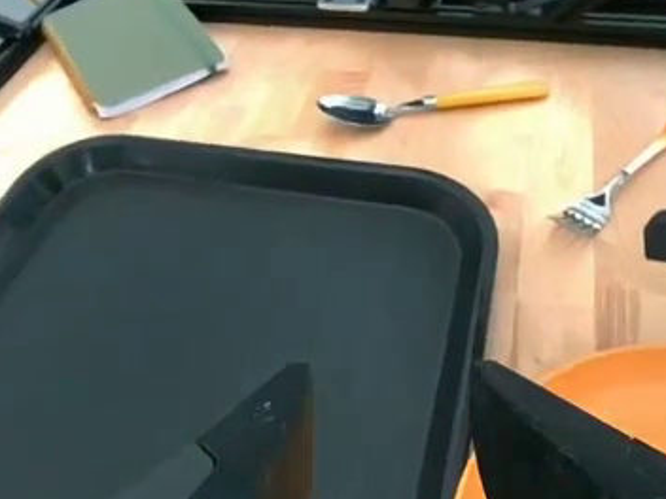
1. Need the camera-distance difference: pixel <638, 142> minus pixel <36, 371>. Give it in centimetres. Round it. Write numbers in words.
Nine centimetres
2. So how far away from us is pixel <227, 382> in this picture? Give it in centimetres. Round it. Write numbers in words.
Thirty-five centimetres
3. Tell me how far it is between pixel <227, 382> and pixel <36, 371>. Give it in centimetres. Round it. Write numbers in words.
Twelve centimetres
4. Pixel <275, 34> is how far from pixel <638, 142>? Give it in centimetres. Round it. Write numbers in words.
Thirty-four centimetres
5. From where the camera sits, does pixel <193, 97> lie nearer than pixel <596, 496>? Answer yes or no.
No
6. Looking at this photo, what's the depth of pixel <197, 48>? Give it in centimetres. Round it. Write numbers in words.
Fifty-seven centimetres
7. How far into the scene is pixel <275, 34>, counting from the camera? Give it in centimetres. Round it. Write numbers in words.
Sixty centimetres
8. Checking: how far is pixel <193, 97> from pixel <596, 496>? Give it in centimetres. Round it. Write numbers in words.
Fifty-three centimetres
